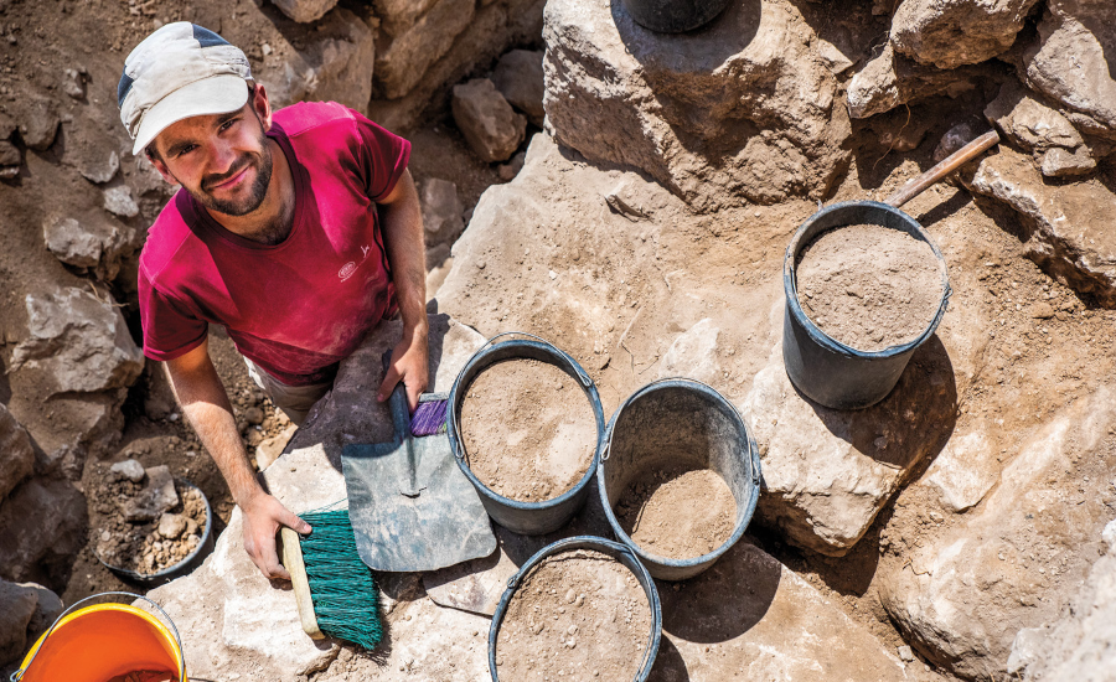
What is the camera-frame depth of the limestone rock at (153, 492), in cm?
369.5
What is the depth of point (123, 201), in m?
3.81
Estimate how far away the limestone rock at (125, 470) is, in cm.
366.8
